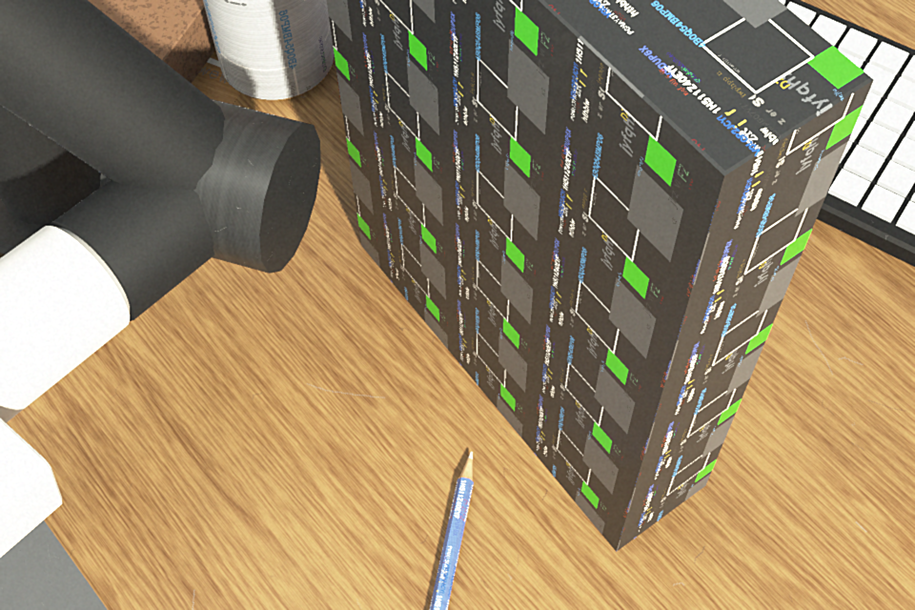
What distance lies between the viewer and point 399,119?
49.3cm

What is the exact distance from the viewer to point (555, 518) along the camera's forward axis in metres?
0.565

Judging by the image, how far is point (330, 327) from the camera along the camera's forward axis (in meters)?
0.619

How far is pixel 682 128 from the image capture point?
1.054ft

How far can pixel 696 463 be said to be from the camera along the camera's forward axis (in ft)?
1.729

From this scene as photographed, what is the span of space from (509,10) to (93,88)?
177 millimetres

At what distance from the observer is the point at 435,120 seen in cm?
46.2

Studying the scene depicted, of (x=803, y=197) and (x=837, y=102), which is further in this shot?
(x=803, y=197)

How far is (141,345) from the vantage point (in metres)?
0.615

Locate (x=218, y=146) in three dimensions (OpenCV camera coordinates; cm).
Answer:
(-9.8, -6.5, 50.4)

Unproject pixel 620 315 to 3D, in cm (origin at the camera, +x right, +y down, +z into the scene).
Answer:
(5.5, 0.4, 41.5)

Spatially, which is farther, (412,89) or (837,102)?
(412,89)

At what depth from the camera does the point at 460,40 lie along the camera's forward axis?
15.93 inches

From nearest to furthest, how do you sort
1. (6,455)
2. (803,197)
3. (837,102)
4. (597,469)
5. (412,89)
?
1. (837,102)
2. (803,197)
3. (6,455)
4. (412,89)
5. (597,469)

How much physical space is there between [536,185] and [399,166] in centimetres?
12.1

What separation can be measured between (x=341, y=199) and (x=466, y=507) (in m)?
0.191

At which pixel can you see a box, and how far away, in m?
[596, 211], 0.387 m

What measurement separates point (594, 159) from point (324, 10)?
33.9 cm
